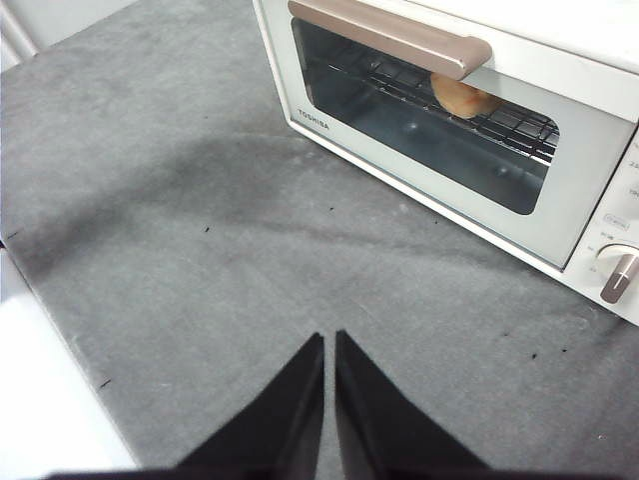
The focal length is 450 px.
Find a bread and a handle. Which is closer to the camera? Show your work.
Bread: at (464, 100), depth ≈ 32.3 cm
Handle: at (442, 52), depth ≈ 23.9 cm
Comparison: 23.9 < 32.3
Closer: handle
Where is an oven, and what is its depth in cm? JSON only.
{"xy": [502, 129], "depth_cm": 40.7}
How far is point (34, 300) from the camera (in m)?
0.42
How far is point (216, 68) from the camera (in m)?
0.60
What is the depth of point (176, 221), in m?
0.46
